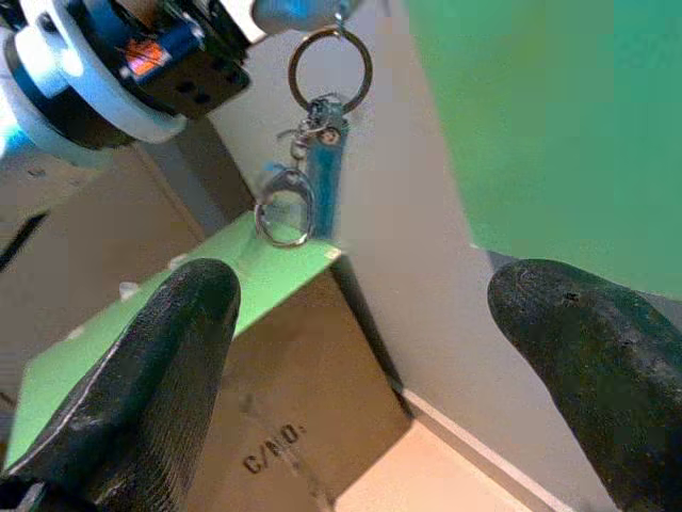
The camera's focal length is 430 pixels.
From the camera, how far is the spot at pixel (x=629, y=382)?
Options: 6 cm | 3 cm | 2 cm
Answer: 6 cm
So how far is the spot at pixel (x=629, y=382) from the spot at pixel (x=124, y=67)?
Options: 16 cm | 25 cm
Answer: 16 cm
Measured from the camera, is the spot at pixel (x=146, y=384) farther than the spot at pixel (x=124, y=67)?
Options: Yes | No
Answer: No
